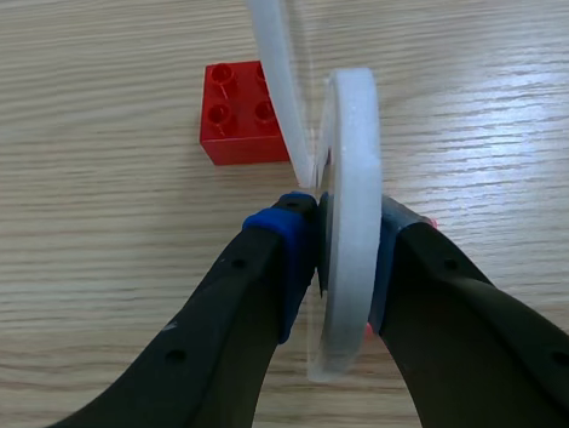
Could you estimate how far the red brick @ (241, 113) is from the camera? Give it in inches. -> About 6.5 inches
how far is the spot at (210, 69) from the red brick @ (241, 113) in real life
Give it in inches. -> About 0.8 inches
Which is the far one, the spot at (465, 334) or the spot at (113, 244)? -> The spot at (113, 244)
